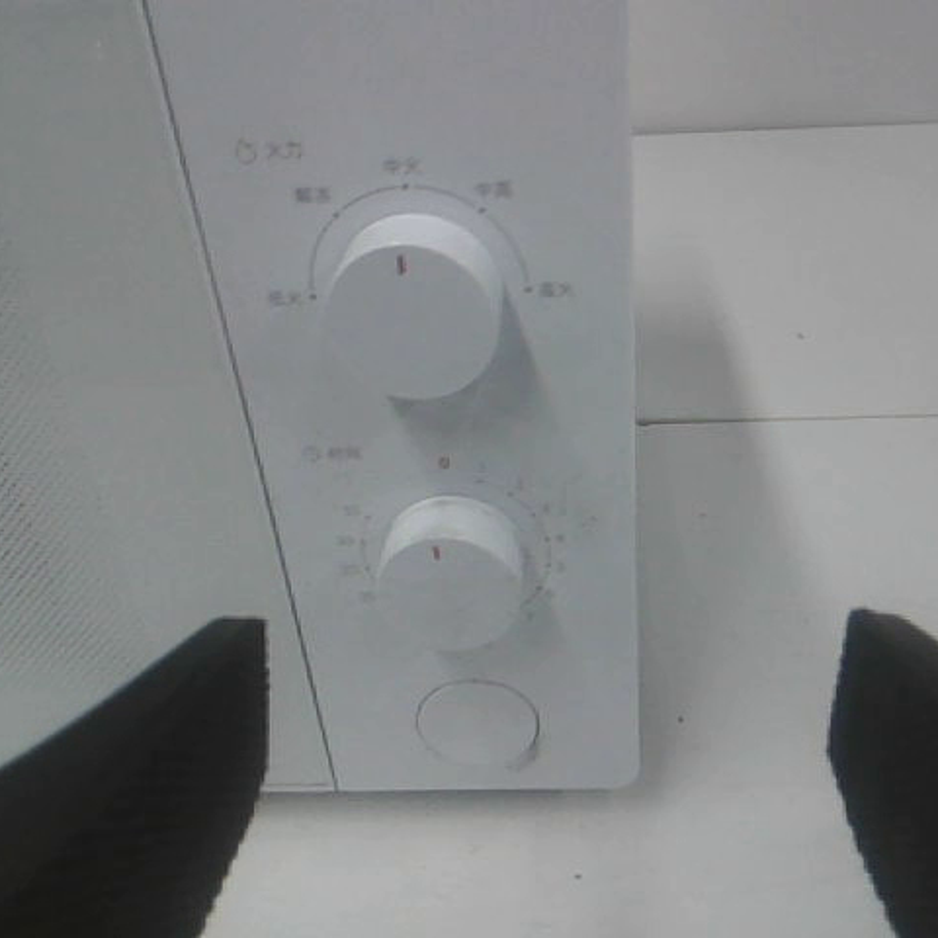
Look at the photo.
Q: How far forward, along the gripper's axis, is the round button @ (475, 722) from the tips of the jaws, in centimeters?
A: Something like 13.4cm.
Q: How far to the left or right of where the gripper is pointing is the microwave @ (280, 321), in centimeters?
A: Probably 5.9cm left.
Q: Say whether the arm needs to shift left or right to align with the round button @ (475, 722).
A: For the round button @ (475, 722), it's left.
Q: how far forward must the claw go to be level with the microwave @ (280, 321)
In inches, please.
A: Roughly 4.6in ahead of the tips.
